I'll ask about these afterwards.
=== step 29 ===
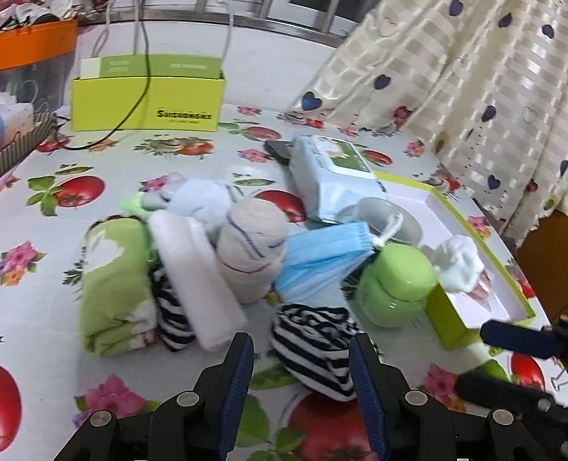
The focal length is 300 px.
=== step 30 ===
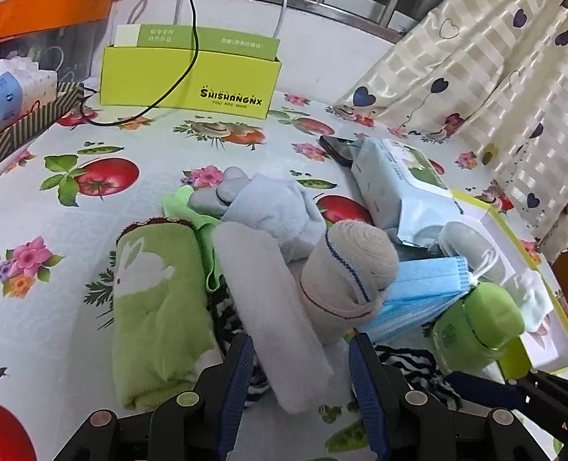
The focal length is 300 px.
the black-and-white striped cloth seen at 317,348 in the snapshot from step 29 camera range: 17.7 centimetres
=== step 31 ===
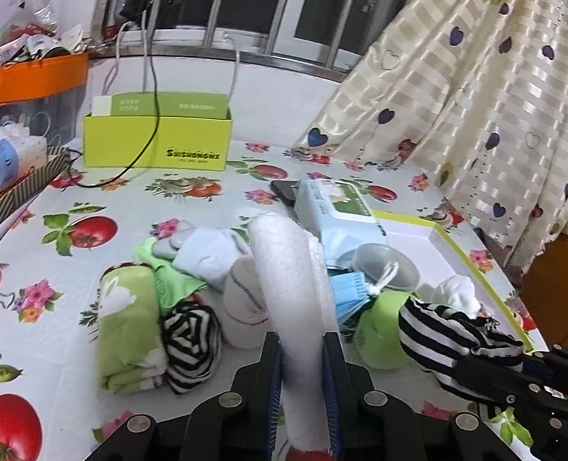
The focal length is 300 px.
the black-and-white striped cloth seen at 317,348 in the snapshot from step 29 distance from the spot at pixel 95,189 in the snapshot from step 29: 29.7 centimetres
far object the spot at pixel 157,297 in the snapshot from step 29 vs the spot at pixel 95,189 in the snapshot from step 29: The spot at pixel 95,189 in the snapshot from step 29
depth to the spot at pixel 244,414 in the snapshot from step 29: 15.5 centimetres
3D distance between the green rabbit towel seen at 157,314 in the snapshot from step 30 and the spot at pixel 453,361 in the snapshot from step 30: 19.7 centimetres
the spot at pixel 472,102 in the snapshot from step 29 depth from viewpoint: 60.9 centimetres
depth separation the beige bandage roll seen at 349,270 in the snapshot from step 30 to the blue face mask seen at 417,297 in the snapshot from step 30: 4.1 centimetres
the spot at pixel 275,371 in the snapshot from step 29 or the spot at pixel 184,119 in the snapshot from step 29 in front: The spot at pixel 275,371 in the snapshot from step 29
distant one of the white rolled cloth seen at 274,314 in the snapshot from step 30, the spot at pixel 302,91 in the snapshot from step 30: The spot at pixel 302,91 in the snapshot from step 30
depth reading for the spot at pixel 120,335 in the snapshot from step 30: 12.3 centimetres
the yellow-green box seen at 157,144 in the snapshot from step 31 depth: 47.1 centimetres
